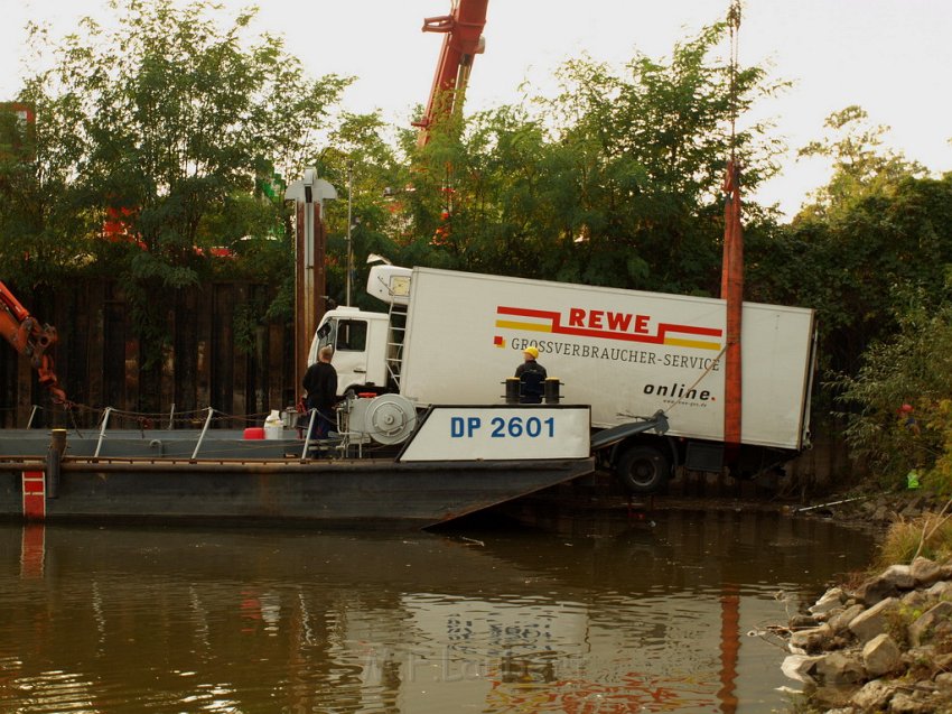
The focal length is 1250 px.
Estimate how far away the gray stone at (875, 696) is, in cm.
811.7
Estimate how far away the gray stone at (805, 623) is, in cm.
1107.0
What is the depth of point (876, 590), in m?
10.609
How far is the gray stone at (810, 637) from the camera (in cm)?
1019.5
